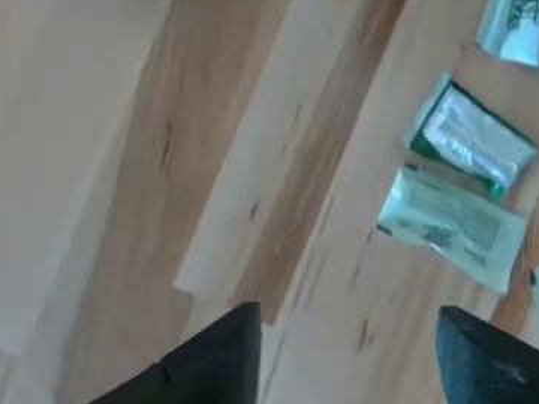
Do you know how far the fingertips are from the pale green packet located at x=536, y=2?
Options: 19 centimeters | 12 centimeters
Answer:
19 centimeters
